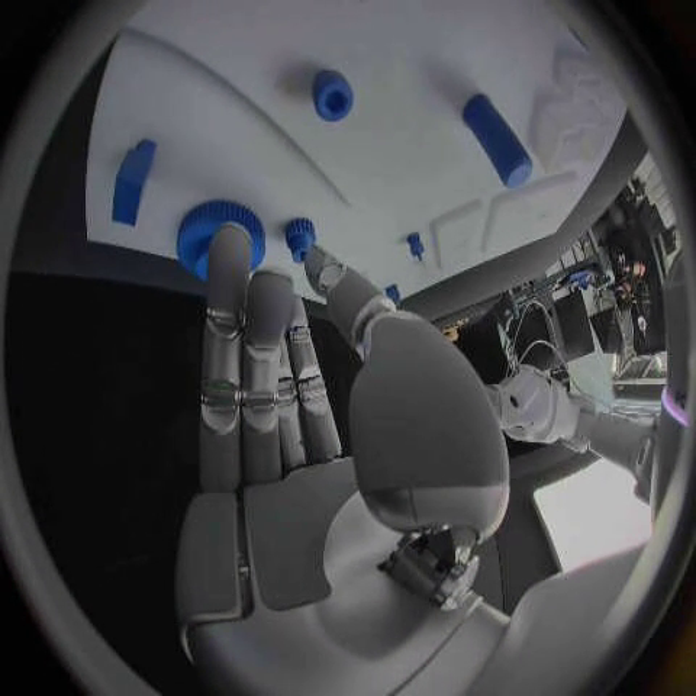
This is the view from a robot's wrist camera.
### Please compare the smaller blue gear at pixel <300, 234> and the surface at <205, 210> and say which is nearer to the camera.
The surface at <205, 210> sits closer.

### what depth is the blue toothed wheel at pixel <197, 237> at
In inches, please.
Roughly 4 inches.

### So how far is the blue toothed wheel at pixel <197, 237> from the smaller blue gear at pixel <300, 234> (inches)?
3 inches or so.

